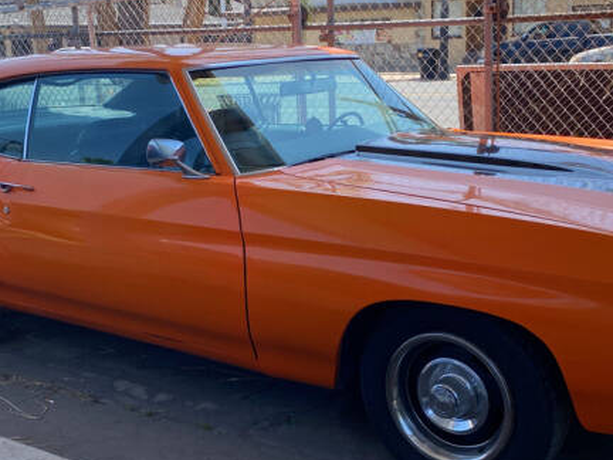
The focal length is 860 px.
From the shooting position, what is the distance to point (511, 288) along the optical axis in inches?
106

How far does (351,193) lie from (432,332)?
1.85 feet

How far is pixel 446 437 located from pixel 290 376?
0.65 meters

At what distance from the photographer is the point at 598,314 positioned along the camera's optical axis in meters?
2.58

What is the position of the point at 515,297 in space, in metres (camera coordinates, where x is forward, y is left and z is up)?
(2.70, -0.66, -0.21)

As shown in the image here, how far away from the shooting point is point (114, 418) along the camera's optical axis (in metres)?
3.76

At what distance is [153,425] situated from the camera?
3686 mm

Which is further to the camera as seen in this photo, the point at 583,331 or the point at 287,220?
the point at 287,220

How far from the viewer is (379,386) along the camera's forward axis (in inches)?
122

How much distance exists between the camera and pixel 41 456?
3.37m

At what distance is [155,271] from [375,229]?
102 centimetres

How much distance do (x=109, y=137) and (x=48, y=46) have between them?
771cm

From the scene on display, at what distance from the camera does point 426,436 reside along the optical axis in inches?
122

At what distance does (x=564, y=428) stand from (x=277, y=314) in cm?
108

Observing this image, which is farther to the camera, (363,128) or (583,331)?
(363,128)

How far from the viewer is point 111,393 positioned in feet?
13.2

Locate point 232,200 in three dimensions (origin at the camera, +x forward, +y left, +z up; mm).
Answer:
(3279, 282, 111)

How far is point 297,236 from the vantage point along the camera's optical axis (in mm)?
3112

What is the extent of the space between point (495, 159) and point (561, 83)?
3.61 metres

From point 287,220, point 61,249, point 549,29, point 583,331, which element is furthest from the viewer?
point 549,29

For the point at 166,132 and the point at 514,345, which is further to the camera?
the point at 166,132

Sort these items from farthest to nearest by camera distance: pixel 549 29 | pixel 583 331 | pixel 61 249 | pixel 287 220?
1. pixel 549 29
2. pixel 61 249
3. pixel 287 220
4. pixel 583 331

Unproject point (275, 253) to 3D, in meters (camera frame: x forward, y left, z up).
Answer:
(3.16, 0.11, -0.09)
